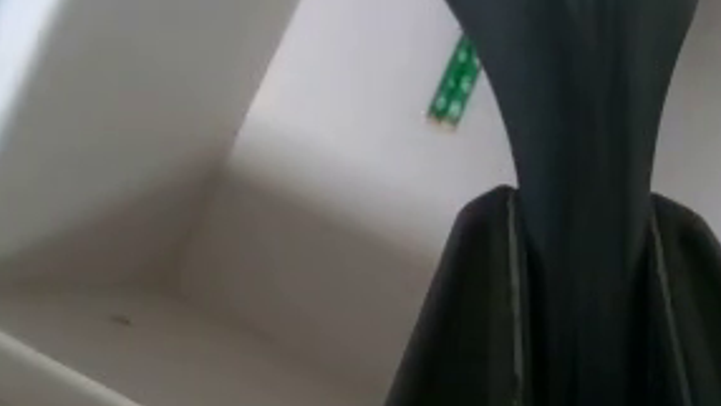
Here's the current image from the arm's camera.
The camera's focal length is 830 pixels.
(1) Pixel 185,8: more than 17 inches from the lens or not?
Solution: no
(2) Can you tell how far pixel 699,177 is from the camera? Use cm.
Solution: roughly 34.6 centimeters
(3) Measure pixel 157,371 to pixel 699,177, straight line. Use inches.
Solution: roughly 9.2 inches
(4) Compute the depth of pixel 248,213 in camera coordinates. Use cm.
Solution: roughly 40.1 centimeters
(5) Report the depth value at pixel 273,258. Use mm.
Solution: roughly 398 millimeters
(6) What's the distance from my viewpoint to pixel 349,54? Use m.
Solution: roughly 0.387 meters
